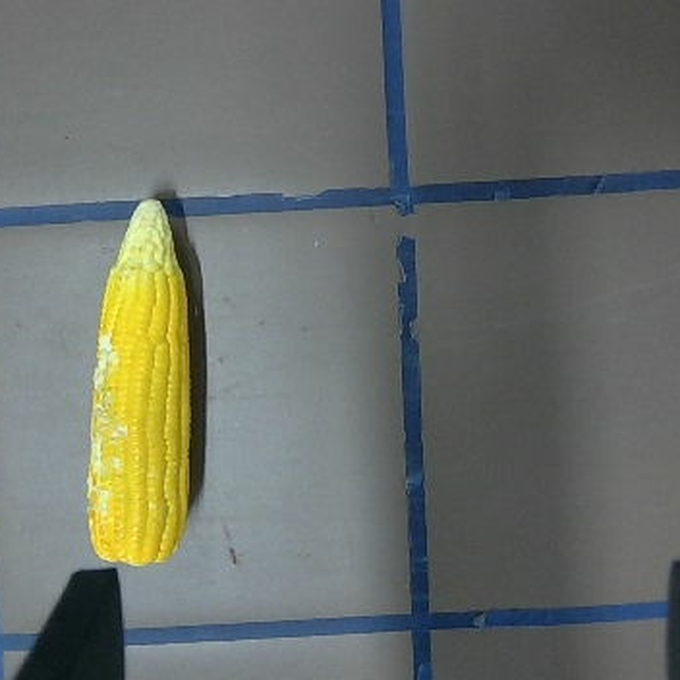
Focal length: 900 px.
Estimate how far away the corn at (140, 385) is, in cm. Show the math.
Physical size ≈ 18.3 cm
Endpoints: (135, 565), (146, 202)
Size in pixels = √((146 − 135)² + (565 − 202)²) = 363 px
Depth = focal length × physical size / size in pixels = 900 × 18.3 / 363 = 45.4 cm
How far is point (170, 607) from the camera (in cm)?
50.3
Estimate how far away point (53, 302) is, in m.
0.481
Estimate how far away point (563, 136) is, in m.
0.468
